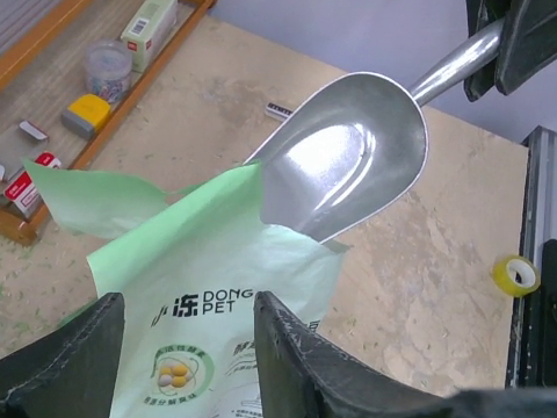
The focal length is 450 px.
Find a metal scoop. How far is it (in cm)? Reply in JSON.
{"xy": [348, 152], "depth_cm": 28.6}
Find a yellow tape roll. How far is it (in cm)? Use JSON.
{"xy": [515, 274], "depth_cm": 54.2}
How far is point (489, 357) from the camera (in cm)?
49.2
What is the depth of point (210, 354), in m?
0.269
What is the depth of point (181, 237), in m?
0.220
